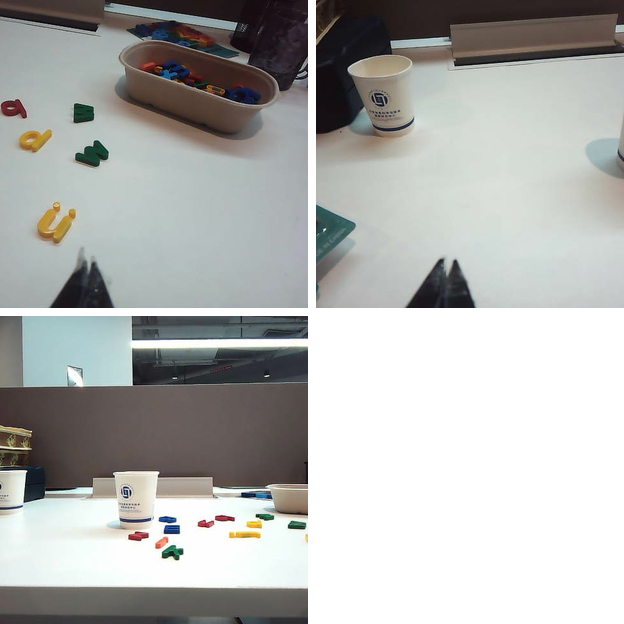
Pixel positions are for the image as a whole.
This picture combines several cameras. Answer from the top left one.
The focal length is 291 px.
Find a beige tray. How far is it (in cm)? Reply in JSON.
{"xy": [188, 102], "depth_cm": 32.7}
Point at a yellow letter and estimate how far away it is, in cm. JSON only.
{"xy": [55, 223], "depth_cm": 22.3}
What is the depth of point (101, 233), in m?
0.222
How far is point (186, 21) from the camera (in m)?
0.645
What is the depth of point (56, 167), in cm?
27.0
